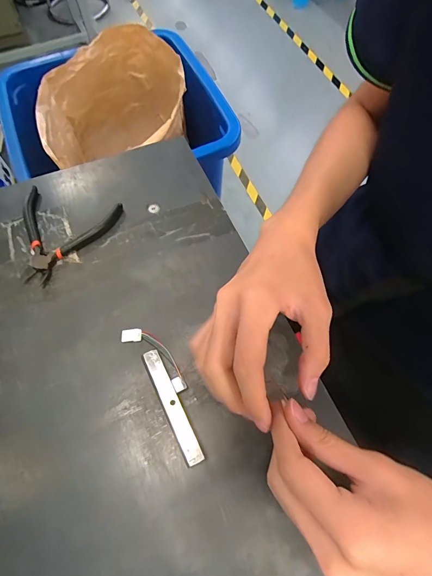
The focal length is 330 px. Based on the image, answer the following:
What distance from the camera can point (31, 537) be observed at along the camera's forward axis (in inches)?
9.57

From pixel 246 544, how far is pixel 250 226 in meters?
1.267

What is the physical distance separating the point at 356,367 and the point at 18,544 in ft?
1.157

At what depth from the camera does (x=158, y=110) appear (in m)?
0.940

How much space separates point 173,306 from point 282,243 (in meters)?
0.122

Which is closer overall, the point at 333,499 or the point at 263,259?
the point at 333,499

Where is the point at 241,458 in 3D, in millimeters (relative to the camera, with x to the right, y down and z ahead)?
(21, 138, 269)

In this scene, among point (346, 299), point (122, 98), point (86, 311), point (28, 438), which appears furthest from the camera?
point (122, 98)

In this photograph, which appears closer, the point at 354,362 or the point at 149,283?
the point at 149,283

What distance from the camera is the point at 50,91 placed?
70.7 cm

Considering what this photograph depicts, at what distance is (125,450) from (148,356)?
0.076 metres

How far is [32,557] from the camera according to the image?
9.35 inches

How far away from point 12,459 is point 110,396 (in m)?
0.086

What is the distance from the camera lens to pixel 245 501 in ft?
0.838

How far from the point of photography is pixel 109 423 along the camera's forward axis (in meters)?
0.278

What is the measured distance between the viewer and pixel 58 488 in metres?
0.258

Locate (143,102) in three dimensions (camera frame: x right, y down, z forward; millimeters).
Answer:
(-201, -517, 921)

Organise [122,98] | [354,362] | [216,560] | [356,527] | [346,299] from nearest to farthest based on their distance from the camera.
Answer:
[356,527]
[216,560]
[354,362]
[346,299]
[122,98]

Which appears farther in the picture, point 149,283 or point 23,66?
point 23,66

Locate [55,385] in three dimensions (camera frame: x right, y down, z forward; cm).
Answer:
(-14.0, 8.5, 28.9)

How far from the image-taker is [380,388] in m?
0.375

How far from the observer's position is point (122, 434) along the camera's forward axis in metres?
0.274

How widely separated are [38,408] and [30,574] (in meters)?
0.112
